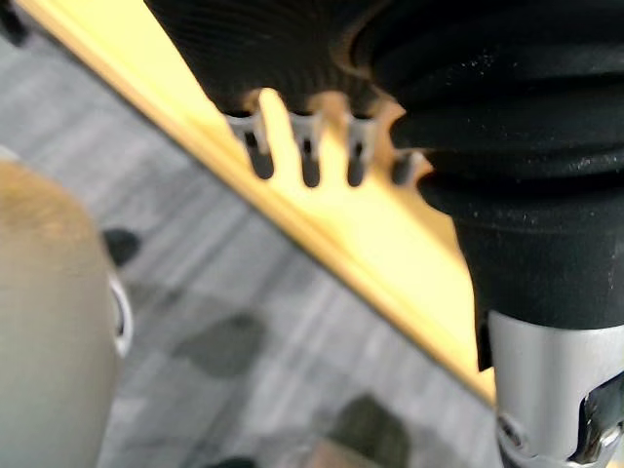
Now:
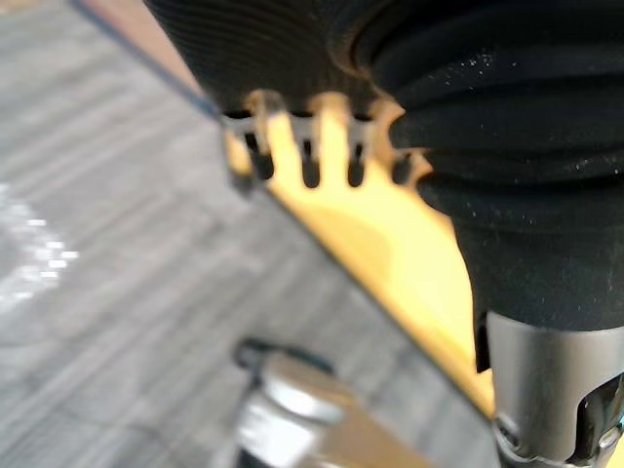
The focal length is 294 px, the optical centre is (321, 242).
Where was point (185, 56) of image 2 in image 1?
on the gripper
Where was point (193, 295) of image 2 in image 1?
out of view
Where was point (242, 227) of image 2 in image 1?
[18, 70]
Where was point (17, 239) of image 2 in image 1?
out of view
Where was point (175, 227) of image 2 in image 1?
out of view
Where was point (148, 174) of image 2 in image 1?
out of view
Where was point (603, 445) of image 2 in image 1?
on the gripper
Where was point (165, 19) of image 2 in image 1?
on the gripper
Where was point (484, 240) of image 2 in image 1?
on the gripper
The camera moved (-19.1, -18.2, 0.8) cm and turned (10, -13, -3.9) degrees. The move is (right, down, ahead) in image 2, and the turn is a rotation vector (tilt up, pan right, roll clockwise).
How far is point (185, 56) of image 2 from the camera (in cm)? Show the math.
In image 1: it moves with the camera, so can't triangulate
Depth by eye ≈ 9.1 cm
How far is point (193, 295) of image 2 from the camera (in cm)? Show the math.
In image 1: out of view, so can't triangulate
Depth by eye ≈ 53.7 cm
